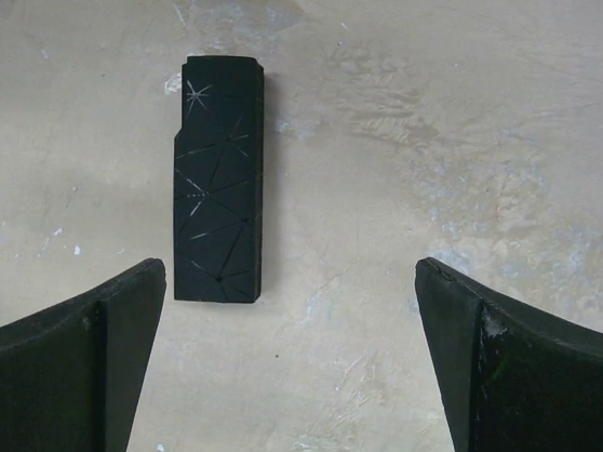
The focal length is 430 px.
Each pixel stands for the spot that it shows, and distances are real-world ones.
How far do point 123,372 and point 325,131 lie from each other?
22.6 centimetres

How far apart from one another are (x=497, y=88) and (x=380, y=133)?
8.3cm

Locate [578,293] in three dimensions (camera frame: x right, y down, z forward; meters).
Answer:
(0.185, 0.045, 0.284)

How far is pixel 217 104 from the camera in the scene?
0.276m

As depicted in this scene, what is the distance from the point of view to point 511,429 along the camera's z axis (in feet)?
0.286

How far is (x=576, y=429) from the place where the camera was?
0.222 feet

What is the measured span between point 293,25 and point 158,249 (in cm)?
19.2

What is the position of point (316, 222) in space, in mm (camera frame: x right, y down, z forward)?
(10, -3, 304)

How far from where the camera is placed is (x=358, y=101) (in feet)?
0.980

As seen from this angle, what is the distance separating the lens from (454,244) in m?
0.293

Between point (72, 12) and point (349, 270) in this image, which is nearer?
point (349, 270)

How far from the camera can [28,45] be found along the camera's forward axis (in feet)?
1.076

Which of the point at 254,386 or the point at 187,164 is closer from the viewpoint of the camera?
the point at 187,164

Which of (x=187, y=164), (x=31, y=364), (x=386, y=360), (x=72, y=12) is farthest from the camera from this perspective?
(x=72, y=12)

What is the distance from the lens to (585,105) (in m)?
0.281

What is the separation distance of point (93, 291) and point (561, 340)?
108 millimetres

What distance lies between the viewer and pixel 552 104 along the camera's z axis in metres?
0.283

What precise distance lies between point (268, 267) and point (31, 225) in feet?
0.639

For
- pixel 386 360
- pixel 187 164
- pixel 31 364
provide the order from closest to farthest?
pixel 31 364 < pixel 187 164 < pixel 386 360

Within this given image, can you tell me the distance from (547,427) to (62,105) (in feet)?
1.198

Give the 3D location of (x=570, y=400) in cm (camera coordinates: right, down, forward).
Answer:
(4.3, 2.8, 6.9)

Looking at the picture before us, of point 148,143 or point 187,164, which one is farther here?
point 148,143

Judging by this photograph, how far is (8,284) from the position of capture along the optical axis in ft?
1.097
